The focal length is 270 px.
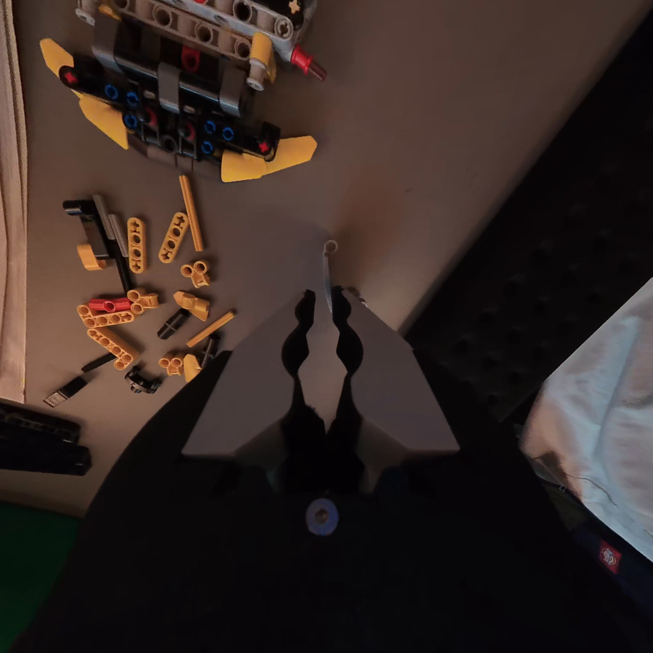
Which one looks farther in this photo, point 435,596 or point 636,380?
point 636,380

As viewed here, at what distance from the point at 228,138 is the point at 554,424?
374mm

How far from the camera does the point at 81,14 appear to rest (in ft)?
0.339

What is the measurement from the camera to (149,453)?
2.52 inches

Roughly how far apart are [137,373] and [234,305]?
9.0cm

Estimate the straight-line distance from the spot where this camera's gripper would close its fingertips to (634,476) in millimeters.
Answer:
306

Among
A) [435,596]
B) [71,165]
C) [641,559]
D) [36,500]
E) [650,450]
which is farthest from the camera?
[641,559]

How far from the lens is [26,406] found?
0.661 ft

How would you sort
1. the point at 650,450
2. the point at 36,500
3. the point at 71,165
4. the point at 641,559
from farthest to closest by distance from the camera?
1. the point at 641,559
2. the point at 36,500
3. the point at 650,450
4. the point at 71,165

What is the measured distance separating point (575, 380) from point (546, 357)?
0.117 metres

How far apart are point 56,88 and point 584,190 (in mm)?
266

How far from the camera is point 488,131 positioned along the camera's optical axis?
146 mm

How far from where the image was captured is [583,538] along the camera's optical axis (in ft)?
1.240

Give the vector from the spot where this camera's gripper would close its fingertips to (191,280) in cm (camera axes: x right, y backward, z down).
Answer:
(-8.4, -1.8, -1.5)

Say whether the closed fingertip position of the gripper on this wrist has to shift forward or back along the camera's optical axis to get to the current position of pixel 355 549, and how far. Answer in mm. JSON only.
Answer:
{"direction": "back", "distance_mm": 107}

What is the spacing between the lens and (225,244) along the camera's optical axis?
0.163m

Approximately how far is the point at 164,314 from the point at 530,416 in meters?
0.364

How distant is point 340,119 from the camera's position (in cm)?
14.1

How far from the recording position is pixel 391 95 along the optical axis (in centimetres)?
13.8

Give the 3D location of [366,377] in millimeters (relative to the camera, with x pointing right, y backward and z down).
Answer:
(12, -85, 16)

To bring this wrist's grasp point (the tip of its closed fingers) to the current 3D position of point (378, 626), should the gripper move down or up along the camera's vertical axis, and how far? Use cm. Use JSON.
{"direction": "down", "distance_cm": 5.7}

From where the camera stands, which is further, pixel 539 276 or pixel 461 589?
pixel 539 276

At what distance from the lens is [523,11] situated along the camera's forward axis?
0.127 metres

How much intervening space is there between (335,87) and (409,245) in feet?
0.293

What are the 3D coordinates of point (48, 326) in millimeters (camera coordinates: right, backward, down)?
(-181, -178, 0)

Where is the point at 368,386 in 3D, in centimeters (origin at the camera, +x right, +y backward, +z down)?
(1.3, -8.2, 1.8)

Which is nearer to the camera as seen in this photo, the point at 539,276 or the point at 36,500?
the point at 539,276
